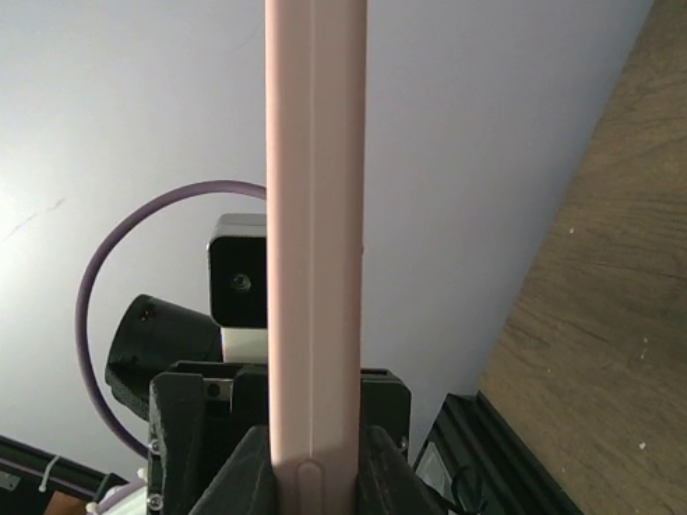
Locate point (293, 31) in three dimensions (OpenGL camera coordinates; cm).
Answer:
(-0.6, 2.6, -6.3)

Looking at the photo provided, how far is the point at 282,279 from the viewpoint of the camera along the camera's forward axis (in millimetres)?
68

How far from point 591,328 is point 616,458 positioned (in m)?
0.122

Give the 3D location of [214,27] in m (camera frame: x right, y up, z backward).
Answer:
(-0.148, 0.263, -0.613)

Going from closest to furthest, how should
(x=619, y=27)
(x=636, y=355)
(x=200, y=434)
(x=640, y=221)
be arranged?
(x=200, y=434), (x=636, y=355), (x=640, y=221), (x=619, y=27)

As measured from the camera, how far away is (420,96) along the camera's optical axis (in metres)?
0.674

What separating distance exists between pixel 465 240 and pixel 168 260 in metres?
0.373

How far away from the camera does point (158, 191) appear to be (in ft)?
2.110

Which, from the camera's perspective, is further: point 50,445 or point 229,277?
point 50,445

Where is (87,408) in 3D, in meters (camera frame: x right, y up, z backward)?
(-0.337, -0.199, -0.690)

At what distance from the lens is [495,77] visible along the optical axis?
676 mm

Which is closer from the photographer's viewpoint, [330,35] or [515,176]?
[330,35]

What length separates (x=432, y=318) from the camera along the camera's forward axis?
71.8cm

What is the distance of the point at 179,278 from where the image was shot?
66.3cm

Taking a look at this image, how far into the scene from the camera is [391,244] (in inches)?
27.51

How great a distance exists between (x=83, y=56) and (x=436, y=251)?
484 mm

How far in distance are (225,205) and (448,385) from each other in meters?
0.376

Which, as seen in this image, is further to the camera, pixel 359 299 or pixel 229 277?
pixel 229 277

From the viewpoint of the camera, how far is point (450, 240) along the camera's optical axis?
0.702 m

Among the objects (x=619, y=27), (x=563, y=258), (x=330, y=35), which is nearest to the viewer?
(x=330, y=35)

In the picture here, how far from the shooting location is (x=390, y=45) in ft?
2.171

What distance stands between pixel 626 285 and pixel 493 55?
34.3 centimetres

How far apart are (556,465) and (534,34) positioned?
49.3cm
